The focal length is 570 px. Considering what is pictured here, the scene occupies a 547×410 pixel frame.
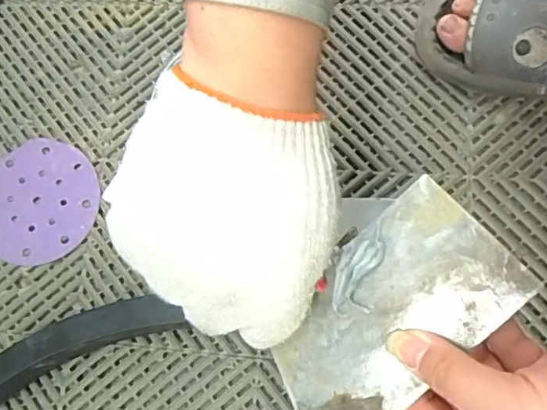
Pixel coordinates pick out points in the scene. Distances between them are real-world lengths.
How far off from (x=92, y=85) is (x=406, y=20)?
367 mm

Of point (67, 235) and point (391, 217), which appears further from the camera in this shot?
point (67, 235)

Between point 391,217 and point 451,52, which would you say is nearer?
point 391,217

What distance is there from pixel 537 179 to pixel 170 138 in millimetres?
453

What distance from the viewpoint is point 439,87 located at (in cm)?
61.5

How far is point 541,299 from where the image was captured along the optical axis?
1.783ft

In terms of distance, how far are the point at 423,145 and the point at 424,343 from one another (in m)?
0.38

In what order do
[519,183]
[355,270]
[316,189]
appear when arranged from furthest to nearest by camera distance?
1. [519,183]
2. [355,270]
3. [316,189]

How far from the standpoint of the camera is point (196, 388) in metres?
0.56

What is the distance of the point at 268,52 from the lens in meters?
0.23

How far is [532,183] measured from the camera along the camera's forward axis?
0.57m

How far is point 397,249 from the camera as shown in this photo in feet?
0.92

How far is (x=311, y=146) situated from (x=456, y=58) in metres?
0.40

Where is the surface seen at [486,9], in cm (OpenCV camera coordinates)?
(20.9, -19.3, 56.3)

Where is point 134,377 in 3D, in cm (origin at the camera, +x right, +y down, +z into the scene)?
(-13.9, 17.2, 56.4)

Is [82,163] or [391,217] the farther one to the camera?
[82,163]

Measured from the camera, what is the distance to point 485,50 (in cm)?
55.7

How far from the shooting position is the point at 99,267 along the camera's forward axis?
23.66 inches

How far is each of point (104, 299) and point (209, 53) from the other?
0.42 meters

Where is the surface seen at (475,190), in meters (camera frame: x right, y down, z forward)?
(0.205, -0.014, 0.581)

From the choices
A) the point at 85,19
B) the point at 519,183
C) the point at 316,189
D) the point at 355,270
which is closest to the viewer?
the point at 316,189

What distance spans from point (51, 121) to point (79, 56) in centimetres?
8.6

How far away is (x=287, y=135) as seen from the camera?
0.791ft
